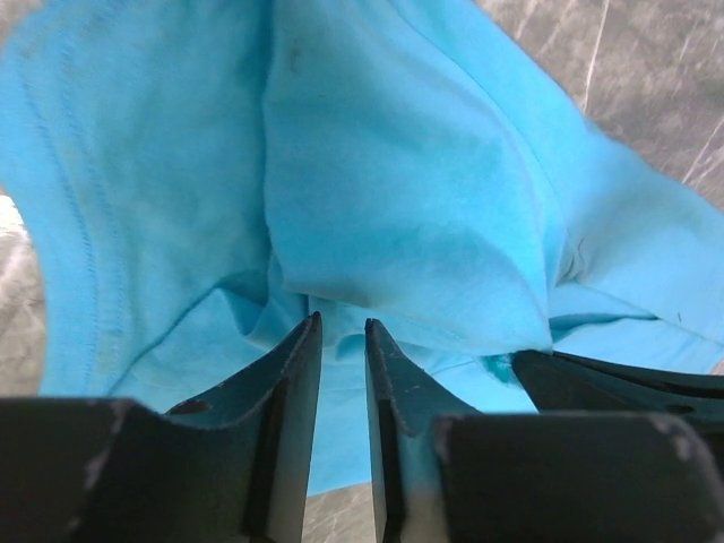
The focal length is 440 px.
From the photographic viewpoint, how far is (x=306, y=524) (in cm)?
28.0

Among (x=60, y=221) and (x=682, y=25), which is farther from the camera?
(x=682, y=25)

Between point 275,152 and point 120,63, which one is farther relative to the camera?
point 275,152

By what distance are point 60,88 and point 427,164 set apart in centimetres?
11.3

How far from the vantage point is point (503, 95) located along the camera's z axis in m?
0.173

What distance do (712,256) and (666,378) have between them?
0.786ft

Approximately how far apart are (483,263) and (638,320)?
0.243 m

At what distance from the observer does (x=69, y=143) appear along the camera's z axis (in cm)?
12.0

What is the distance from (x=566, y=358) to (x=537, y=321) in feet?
0.082

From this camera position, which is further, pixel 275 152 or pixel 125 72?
pixel 275 152

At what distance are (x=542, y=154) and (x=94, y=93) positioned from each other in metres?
0.174

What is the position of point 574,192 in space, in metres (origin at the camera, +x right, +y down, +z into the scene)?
(0.109, -0.042, 0.224)

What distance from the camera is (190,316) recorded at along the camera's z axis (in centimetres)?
16.4

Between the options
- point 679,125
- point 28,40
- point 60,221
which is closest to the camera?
point 28,40

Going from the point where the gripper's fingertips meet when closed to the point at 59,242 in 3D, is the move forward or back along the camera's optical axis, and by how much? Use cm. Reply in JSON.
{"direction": "back", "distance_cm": 1.8}

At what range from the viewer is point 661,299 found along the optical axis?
0.352 meters

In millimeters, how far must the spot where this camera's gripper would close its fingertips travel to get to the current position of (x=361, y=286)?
19

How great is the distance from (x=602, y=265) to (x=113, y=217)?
0.867ft

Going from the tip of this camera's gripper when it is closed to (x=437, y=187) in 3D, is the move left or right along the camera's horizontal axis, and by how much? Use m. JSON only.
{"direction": "right", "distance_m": 0.035}

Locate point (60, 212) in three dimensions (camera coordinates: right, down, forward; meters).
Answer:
(-0.087, -0.018, 0.127)

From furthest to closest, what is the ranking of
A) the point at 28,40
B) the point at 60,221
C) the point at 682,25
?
1. the point at 682,25
2. the point at 60,221
3. the point at 28,40

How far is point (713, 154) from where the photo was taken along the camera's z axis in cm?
27.9

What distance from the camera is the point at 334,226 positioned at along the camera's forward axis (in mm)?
156

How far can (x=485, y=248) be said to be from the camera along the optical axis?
18.0 centimetres

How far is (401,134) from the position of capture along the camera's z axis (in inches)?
6.03

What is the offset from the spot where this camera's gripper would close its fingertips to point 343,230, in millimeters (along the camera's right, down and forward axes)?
(0, -33, 8)

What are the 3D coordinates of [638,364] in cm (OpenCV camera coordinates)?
(25.6, 8.3, 40.4)
